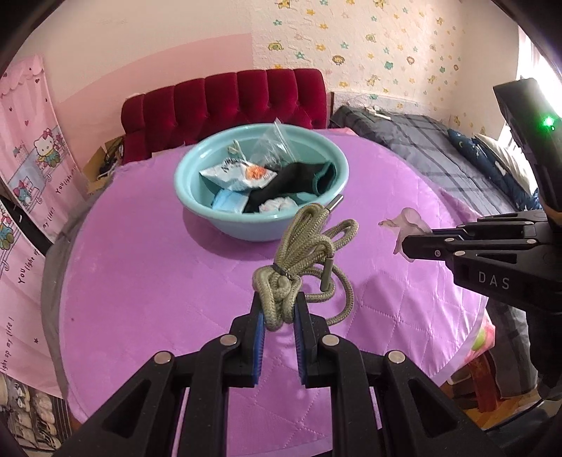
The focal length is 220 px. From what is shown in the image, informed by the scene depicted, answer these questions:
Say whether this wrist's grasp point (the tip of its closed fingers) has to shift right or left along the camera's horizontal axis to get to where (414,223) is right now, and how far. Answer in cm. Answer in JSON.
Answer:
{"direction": "right", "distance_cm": 11.1}

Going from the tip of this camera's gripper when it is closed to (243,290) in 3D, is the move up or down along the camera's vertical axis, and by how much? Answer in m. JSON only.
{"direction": "down", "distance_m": 0.030}

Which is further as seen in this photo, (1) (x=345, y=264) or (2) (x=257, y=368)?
(1) (x=345, y=264)

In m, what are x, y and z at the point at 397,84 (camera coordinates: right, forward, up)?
(0.972, 1.187, 1.277)

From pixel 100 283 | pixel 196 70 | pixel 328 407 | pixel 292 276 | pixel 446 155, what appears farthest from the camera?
pixel 446 155

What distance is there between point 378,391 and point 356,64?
1.72 m

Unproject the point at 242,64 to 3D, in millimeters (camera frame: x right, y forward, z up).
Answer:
(-207, 958, 1070)

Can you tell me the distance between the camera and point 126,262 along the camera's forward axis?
12.08 inches

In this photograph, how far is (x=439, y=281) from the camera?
27.2 centimetres

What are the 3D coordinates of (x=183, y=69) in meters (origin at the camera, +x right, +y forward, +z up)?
(-0.550, 0.875, 1.027)

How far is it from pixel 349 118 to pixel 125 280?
146.7cm

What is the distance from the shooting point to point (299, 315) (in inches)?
3.92

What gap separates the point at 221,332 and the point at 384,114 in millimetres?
1686

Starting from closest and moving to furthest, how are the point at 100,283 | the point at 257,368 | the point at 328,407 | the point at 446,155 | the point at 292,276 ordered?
the point at 257,368 → the point at 292,276 → the point at 328,407 → the point at 100,283 → the point at 446,155

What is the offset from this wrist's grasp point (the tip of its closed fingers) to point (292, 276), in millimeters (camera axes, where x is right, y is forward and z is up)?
(9, -7, 16)

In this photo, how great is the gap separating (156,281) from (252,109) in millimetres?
1121

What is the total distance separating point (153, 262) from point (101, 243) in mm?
154

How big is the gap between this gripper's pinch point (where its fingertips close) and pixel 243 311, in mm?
155

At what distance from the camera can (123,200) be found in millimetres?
397

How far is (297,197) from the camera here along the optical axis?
1.116 ft

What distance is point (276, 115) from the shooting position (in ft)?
3.63

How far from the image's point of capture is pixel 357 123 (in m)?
1.15

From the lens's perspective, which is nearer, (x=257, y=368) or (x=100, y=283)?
(x=257, y=368)

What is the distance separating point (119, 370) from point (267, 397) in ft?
0.68

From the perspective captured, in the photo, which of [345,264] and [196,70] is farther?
[196,70]

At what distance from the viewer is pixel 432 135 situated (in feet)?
3.88

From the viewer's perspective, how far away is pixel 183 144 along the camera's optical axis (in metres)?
1.06
